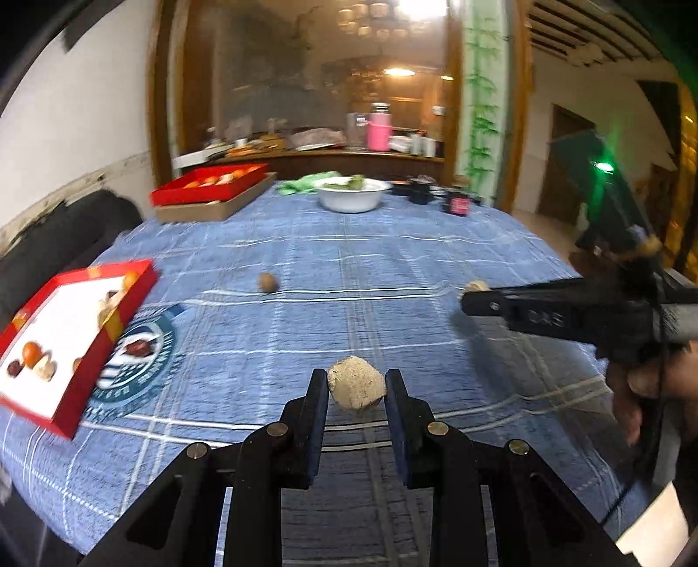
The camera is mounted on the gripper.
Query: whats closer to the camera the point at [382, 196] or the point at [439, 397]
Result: The point at [439, 397].
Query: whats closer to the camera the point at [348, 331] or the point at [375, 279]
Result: The point at [348, 331].
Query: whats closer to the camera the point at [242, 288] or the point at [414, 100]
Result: The point at [242, 288].
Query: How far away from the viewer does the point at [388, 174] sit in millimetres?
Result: About 863 millimeters.
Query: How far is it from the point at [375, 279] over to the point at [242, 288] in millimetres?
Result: About 152 millimeters.
